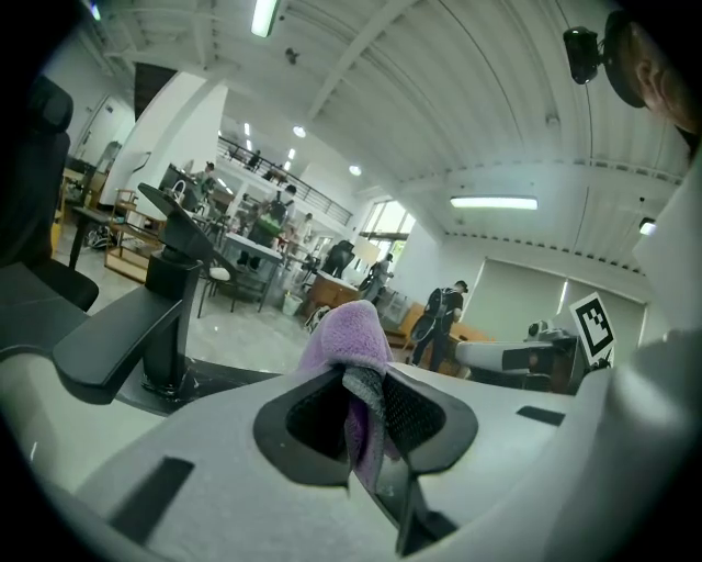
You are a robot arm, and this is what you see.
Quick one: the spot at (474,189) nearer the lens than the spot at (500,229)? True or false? true
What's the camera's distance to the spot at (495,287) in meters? 2.9 m
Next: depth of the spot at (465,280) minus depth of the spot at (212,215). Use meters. 0.8 m
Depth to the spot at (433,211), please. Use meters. 3.3 m
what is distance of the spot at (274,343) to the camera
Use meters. 1.5 m
